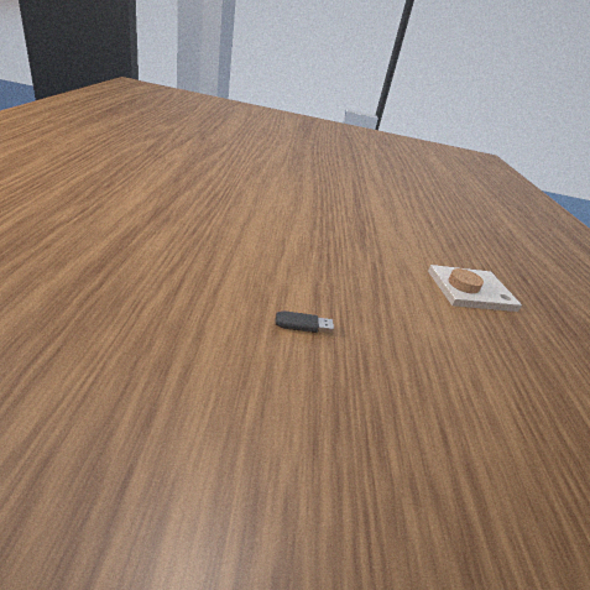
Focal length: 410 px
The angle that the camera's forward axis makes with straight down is 57 degrees.
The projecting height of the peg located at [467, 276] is 1cm.
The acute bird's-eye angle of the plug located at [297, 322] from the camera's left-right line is 1 degree.
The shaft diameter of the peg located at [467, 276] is 3cm.
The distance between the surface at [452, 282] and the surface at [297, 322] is 18cm.
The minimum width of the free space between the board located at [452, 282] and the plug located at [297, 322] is 13cm.
